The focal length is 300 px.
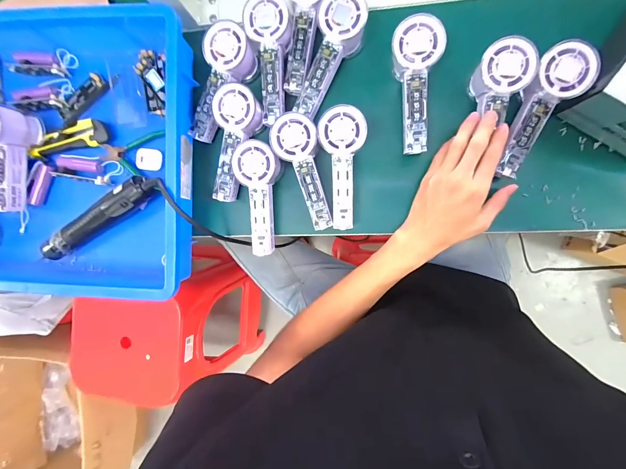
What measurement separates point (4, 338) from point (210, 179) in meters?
1.20

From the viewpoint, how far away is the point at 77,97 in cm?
47.1

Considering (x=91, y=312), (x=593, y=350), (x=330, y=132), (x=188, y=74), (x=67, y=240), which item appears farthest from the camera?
(x=593, y=350)

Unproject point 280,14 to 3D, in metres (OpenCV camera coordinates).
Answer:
(-0.040, -0.268, 0.370)

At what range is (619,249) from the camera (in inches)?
34.06

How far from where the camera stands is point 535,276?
109.7cm

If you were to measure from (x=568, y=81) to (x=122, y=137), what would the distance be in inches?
22.65

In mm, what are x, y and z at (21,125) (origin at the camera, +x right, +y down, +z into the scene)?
(-427, -160, 445)

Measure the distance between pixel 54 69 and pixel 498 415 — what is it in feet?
2.21

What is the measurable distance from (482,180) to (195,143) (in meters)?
0.38

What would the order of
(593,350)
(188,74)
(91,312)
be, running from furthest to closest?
(593,350) → (91,312) → (188,74)

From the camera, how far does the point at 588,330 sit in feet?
3.44

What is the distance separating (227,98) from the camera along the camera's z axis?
38.3cm

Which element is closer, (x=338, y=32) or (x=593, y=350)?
(x=338, y=32)

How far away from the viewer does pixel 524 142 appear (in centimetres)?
35.8

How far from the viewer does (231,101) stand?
383 mm

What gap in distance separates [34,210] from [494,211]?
0.68 meters

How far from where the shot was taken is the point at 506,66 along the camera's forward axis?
1.095 ft

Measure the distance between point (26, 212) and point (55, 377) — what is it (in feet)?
3.89

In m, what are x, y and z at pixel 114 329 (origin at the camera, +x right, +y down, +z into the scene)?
(-0.495, 0.236, 0.758)

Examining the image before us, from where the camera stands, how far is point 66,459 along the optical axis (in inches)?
52.76

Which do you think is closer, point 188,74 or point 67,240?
point 188,74

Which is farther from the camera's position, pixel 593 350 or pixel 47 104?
pixel 593 350
